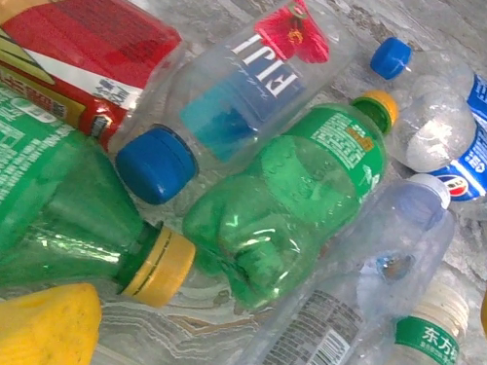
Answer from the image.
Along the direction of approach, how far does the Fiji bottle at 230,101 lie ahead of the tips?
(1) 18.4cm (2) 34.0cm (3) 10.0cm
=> 3
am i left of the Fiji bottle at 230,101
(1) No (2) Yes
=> 1
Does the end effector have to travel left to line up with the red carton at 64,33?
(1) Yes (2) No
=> 1
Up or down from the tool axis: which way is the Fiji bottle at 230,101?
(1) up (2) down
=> 1
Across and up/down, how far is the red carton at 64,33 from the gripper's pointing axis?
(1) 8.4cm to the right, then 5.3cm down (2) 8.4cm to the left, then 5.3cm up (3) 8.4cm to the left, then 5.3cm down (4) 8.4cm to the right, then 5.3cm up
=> 2
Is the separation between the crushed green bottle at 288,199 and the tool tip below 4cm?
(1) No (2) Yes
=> 1
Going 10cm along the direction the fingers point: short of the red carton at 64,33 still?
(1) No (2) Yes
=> 1
